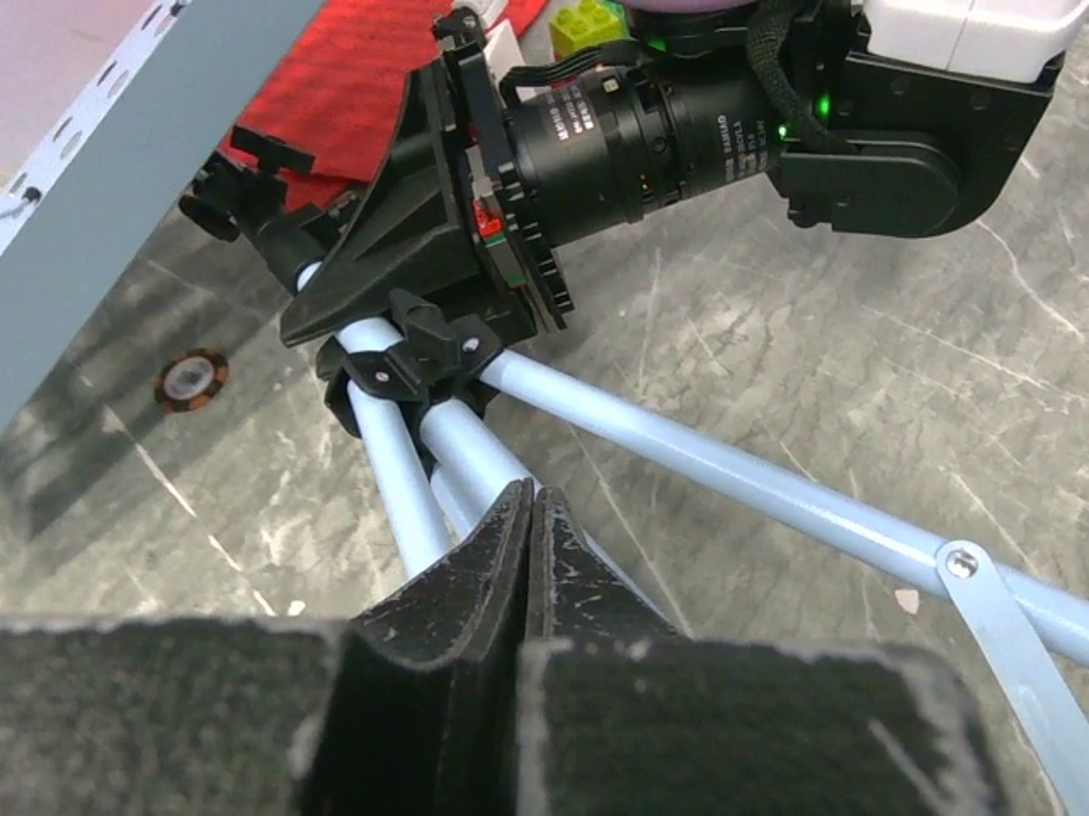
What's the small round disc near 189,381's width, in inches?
1.6

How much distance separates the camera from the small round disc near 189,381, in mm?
384

